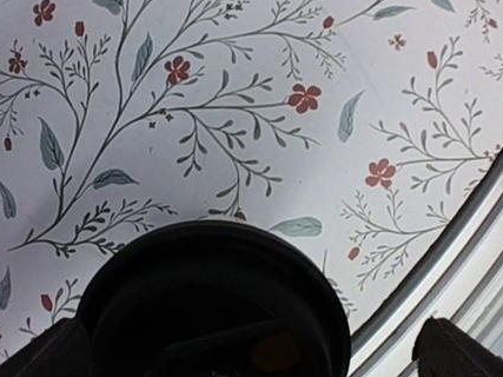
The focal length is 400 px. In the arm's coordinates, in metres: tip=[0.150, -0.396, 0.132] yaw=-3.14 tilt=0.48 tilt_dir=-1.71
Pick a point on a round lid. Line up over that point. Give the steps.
Round lid: pixel (217, 328)
Going straight down, the gripper lands at: (251, 330)
Gap right in the image ≈ -0.009 m
Gap up in the image ≈ -0.001 m
Image right, in the arm's axes = (cos(yaw), sin(yaw)) = (cos(-3.14), sin(-3.14)) = (-1.000, -0.002)
Image up, in the arm's axes = (-sin(yaw), cos(yaw)) = (0.002, -1.000)
Move = gap right × image right + gap up × image up = -0.009 × (-1.000, -0.002) + (-0.001) × (0.002, -1.000) = (0.009, 0.001) m
Goal = tip + move = (0.150, -0.396) + (0.009, 0.001) = (0.159, -0.395) m
Distance to move = √(0.009² + 0.001²) = 0.009 m
Already lined up (within 0.02 m)? 0.009 < 0.02, so yes
